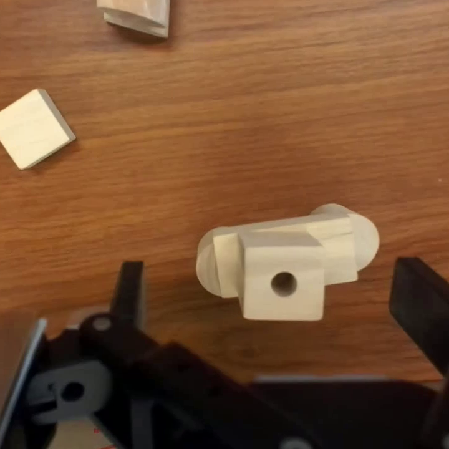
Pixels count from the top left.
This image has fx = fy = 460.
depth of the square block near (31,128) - 228 millimeters
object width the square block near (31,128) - 33 millimeters
